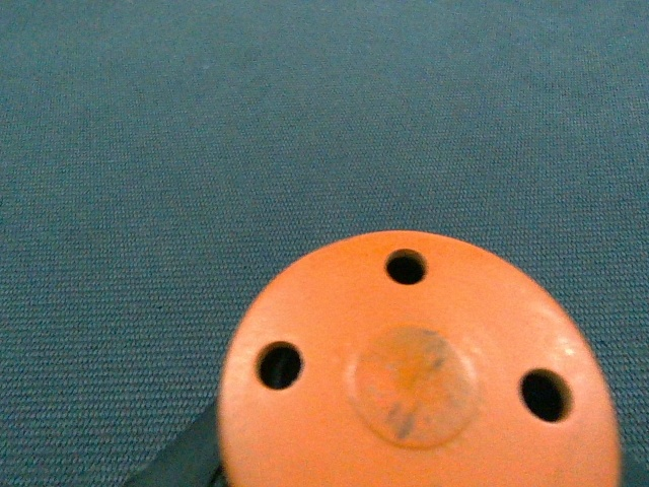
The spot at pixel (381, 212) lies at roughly 0.172m from the camera.
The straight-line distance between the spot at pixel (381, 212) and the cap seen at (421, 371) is 0.113m.
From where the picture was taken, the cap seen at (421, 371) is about 0.065m away.
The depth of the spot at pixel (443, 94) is 0.223m.
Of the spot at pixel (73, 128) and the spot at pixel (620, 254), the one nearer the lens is the spot at pixel (620, 254).
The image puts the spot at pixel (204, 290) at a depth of 0.152m.
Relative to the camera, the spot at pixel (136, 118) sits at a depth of 0.218m.
